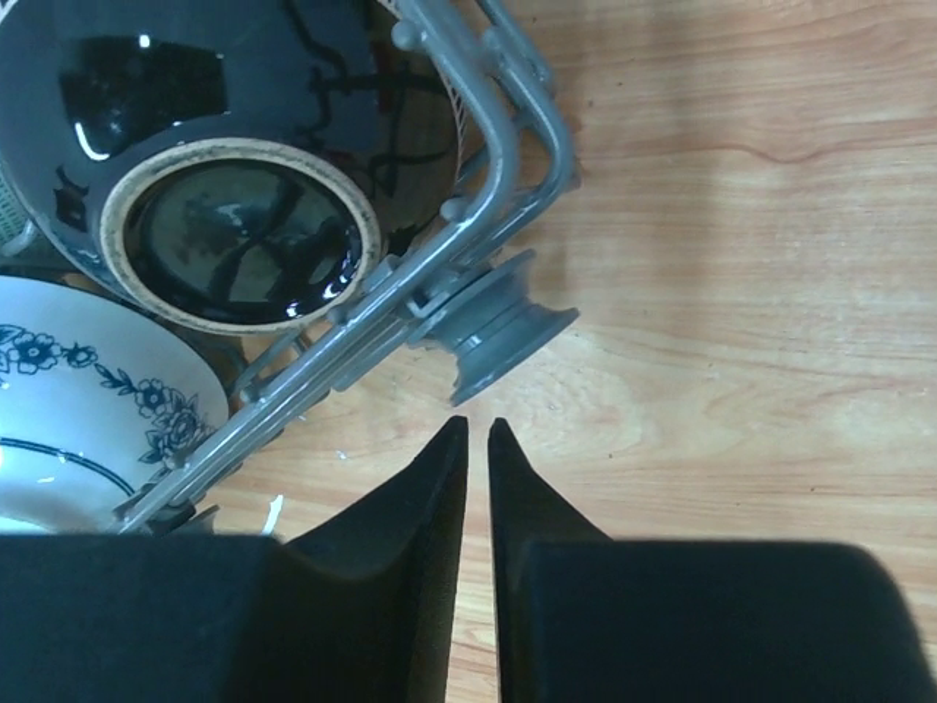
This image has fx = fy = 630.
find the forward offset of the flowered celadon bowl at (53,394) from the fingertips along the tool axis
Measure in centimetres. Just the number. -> 2.0
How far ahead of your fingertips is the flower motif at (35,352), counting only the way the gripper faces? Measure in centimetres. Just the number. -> 2.9
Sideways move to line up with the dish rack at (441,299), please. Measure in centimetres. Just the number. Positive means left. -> 0.5
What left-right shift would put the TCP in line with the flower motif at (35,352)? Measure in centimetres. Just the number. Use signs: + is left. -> 12.4
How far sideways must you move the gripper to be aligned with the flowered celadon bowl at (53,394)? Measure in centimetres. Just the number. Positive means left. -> 11.8
